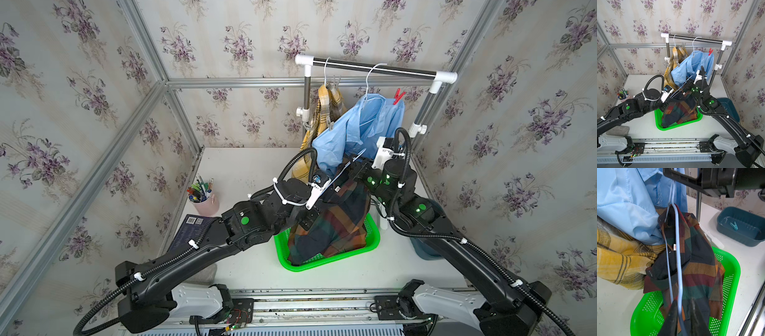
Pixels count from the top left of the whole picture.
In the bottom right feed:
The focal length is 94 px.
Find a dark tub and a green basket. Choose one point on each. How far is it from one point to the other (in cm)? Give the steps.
Dark tub: at (745, 240), depth ≈ 46.4 cm
Green basket: at (736, 269), depth ≈ 33.5 cm
Gap across the image ≈ 15.8 cm
Depth gap = 46.4 − 33.5 = 12.9 cm
Distance = √(gap across the image² + depth gap²) = √(15.8² + 12.9²) = 20.4 cm
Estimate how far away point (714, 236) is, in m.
0.534
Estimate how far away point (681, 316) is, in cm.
8.0
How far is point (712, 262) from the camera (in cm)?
30.2
